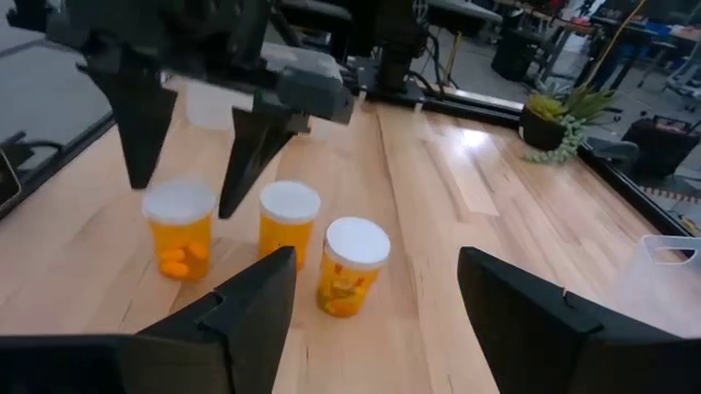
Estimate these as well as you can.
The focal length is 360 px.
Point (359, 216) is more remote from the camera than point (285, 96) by 0.19 m.
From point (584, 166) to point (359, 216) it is 0.47 m.
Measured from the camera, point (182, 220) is 0.23 m away.
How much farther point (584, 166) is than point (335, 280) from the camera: 0.37 m.
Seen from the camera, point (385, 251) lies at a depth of 0.24 m.
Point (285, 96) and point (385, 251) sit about 0.12 m from each other.
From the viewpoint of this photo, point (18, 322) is 0.22 m away.
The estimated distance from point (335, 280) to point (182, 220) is 0.11 m.
